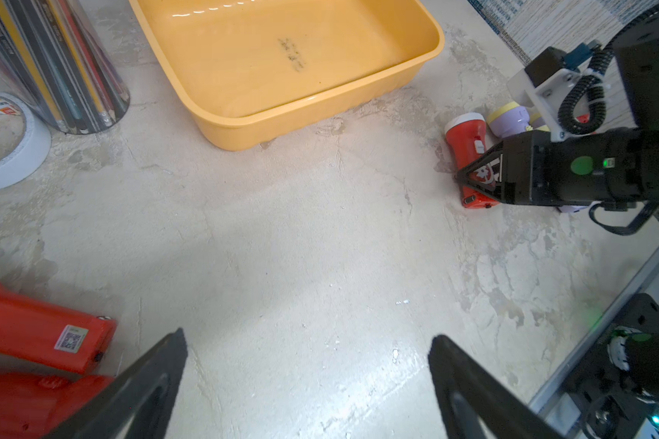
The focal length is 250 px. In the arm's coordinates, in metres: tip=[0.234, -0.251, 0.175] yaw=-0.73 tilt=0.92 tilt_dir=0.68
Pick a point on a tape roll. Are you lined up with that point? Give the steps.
Tape roll: pixel (15, 167)
Where the gripper would land, going straight down: (277, 339)
Gap right in the image ≈ -0.247 m
Gap up in the image ≈ 0.136 m
Image right, in the arm's axes = (cos(yaw), sin(yaw)) = (cos(-0.73), sin(-0.73)) = (0.745, -0.667)
Image up, in the arm's axes = (-sin(yaw), cos(yaw)) = (0.667, 0.745)
Move = gap right × image right + gap up × image up = -0.247 × (0.745, -0.667) + 0.136 × (0.667, 0.745) = (-0.093, 0.266) m
New position = tip + move = (0.234, -0.251) + (-0.093, 0.266) = (0.141, 0.015) m
Distance to move = √((-0.093)² + 0.266²) = 0.282 m
Lined up (within 0.02 m)? 0.282 ≥ 0.02, so no
